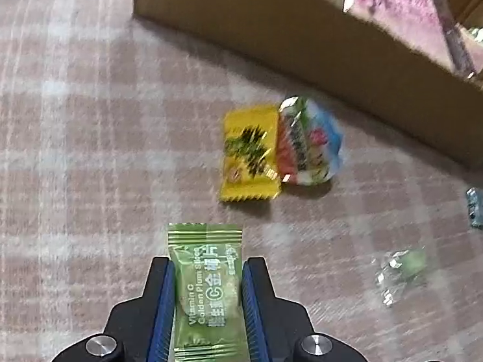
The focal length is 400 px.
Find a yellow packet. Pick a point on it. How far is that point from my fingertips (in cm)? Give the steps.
Where the fingertips would meet: pixel (208, 270), depth ~ 13.1 cm
Yellow packet: pixel (250, 129), depth ~ 18.8 cm
Forward = object depth - fingertip depth = 18.8 - 13.1 = 5.7 cm
Right of the fingertips ~ 2.0 cm
Down from the fingertips ~ -5.2 cm
Distance = sqrt(forward**2 + right**2 + down**2) = sqrt(5.7**2 + 2.0**2 + (-5.2)**2) = 8.0 cm
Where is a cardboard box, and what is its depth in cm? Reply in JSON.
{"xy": [275, 21], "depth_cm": 18.9}
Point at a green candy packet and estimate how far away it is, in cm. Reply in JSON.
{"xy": [203, 252], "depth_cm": 12.7}
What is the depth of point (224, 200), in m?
0.18
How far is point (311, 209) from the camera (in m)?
0.19
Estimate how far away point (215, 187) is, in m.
0.18
